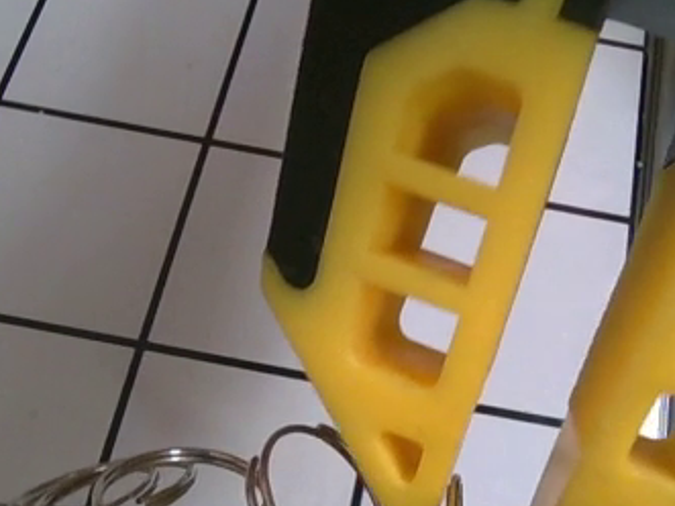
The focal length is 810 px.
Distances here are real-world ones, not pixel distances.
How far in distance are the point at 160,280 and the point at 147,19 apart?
0.457 feet

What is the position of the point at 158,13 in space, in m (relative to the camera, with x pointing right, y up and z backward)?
(-0.087, 0.118, -0.413)

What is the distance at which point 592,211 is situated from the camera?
362mm

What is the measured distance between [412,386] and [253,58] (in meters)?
0.336

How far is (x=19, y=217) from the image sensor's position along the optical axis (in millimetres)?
369

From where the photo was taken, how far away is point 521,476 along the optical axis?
1.035 ft

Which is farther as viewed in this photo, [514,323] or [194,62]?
[194,62]

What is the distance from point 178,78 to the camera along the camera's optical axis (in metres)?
0.397

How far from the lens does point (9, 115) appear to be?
39.1 centimetres

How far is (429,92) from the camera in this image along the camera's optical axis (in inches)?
3.11

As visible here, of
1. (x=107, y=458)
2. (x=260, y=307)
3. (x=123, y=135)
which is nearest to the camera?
(x=107, y=458)

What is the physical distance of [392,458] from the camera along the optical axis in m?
0.091

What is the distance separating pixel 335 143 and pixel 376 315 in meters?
0.021

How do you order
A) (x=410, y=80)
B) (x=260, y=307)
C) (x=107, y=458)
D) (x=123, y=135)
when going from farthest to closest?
(x=123, y=135) → (x=260, y=307) → (x=107, y=458) → (x=410, y=80)

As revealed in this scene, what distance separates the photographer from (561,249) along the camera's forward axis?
355mm

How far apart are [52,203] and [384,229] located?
1.037ft

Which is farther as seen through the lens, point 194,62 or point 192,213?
point 194,62

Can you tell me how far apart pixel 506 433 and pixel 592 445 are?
0.821 ft

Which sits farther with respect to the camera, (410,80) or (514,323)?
(514,323)

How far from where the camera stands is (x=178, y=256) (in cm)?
36.0

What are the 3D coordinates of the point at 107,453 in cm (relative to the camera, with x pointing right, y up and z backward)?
(-9.0, -7.9, -32.6)

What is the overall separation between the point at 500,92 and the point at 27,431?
0.983 ft

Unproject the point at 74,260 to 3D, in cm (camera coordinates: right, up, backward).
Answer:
(-11.1, -0.3, -36.1)
